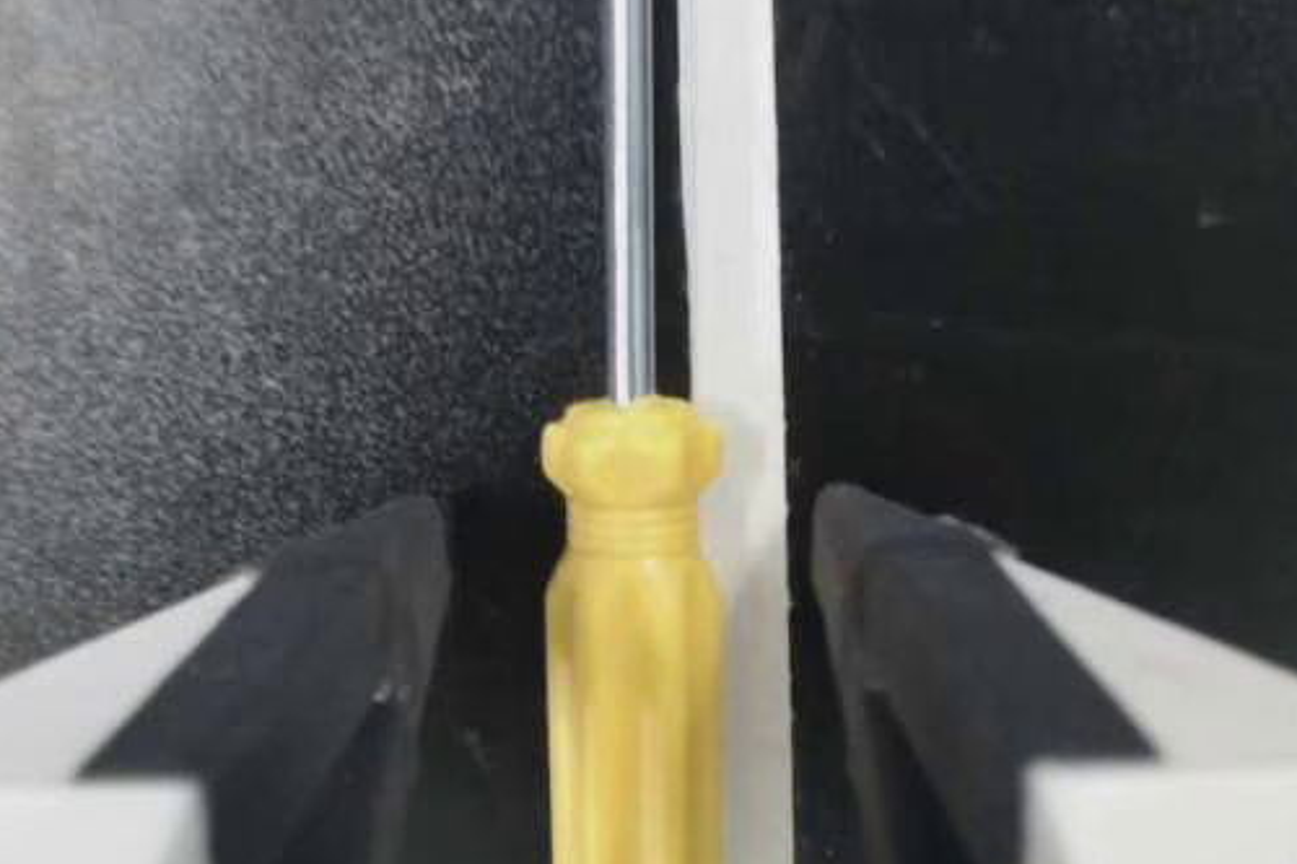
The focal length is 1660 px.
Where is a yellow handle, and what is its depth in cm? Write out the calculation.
Location: (634, 611)
Edges: (550, 734), (719, 731)
Span in pixels = sqrt((719 - 550)^2 + (734 - 731)^2) = 169 px
Actual span: about 1.6 cm
Distance from the camera = focal length * actual span / span in pixels = 1660 * 1.6 / 169 = 15.7 cm
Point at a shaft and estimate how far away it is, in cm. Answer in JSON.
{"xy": [623, 97], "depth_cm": 15.8}
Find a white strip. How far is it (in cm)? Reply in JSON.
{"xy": [727, 27], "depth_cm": 15.7}
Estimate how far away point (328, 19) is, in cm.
15.9
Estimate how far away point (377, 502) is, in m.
0.169
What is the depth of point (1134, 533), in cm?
16.6
